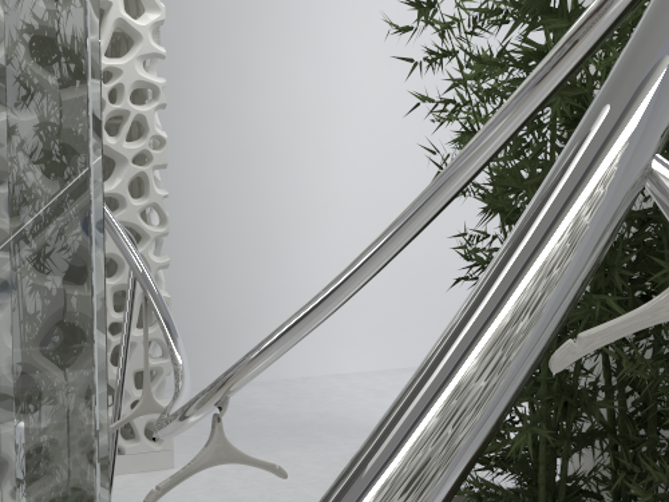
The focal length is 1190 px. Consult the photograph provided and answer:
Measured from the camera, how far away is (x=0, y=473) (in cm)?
149

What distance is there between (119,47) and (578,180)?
20.7 ft

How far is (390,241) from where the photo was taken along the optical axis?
2.55m

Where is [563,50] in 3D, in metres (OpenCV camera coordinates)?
(0.39, -0.34, 1.99)

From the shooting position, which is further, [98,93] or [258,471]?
[258,471]

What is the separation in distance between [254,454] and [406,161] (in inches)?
132

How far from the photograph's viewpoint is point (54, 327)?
1503 millimetres

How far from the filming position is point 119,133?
20.4 feet

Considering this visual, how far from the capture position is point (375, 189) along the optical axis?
30.3 feet

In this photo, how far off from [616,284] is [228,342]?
5.23 m

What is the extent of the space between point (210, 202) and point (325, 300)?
20.0 feet

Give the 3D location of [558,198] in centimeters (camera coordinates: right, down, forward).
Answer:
(14, -3, 74)

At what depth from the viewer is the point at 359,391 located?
27.7ft

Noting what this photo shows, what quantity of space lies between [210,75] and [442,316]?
2.65 m

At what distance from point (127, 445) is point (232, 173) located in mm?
2945

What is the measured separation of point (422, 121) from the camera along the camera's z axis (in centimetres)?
934

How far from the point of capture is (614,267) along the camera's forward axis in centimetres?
389

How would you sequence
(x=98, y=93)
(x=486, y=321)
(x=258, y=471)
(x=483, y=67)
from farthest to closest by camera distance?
(x=258, y=471)
(x=483, y=67)
(x=98, y=93)
(x=486, y=321)

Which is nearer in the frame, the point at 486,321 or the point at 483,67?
the point at 486,321

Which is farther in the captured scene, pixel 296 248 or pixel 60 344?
pixel 296 248

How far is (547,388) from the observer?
13.6 ft

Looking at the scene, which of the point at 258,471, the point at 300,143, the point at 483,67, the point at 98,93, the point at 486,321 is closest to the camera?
the point at 486,321

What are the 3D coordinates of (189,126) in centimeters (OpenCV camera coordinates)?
(-104, -90, 865)
